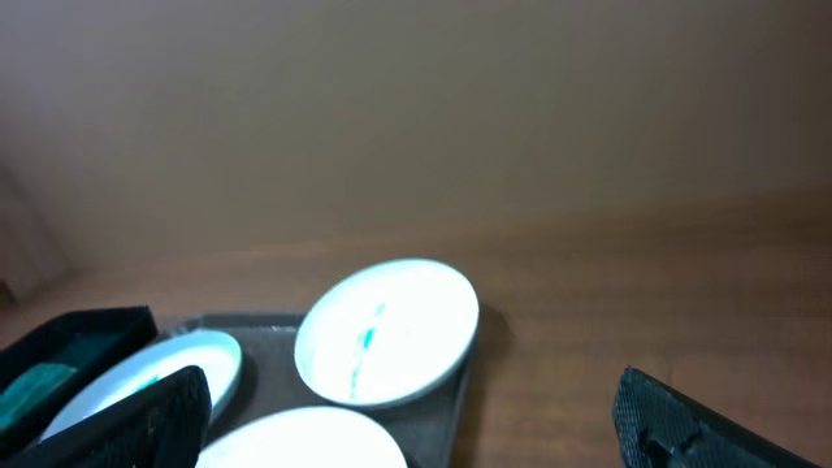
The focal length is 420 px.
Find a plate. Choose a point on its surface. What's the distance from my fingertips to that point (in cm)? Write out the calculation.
Where the fingertips would meet: at (411, 387), depth ≈ 9.5 cm
Plate: at (388, 326), depth ≈ 42.7 cm
Forward = object depth - fingertip depth = 42.7 - 9.5 = 33.2 cm
Right of the fingertips ≈ -2.4 cm
Down from the fingertips ≈ 6.1 cm
Straight-line distance = √(forward² + right² + down²) = √(33.2² + (-2.4)² + 6.1²) = 33.8 cm
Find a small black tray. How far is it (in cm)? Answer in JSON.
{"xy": [420, 423], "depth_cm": 32.9}
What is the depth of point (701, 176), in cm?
53.0
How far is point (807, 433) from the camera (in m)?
0.257
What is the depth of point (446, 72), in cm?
54.1
